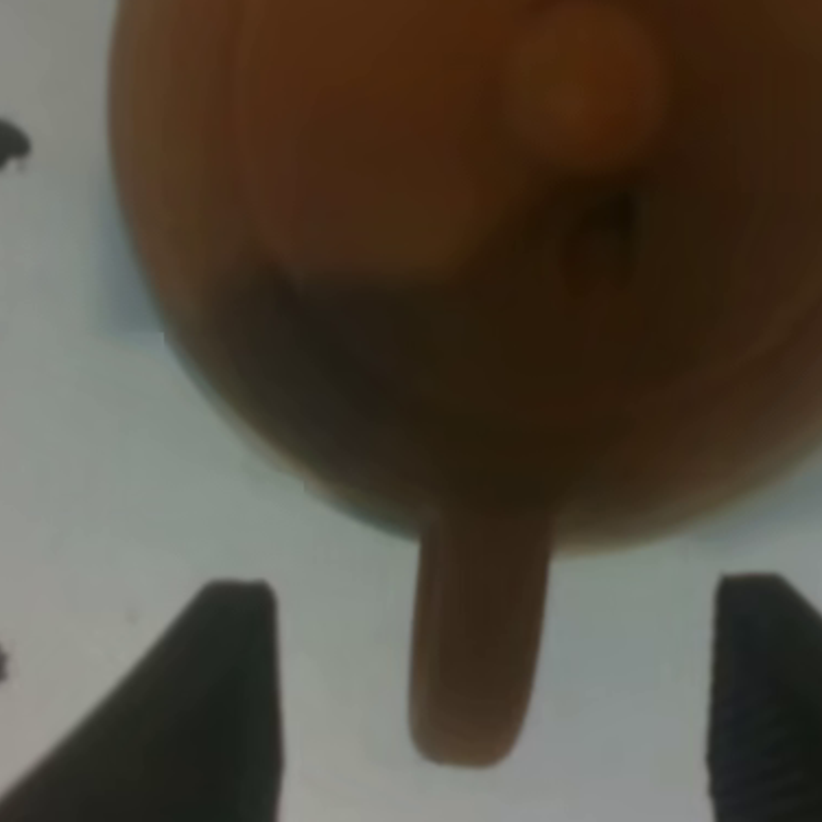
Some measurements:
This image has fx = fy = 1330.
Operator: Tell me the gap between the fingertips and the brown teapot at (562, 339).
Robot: 28 mm
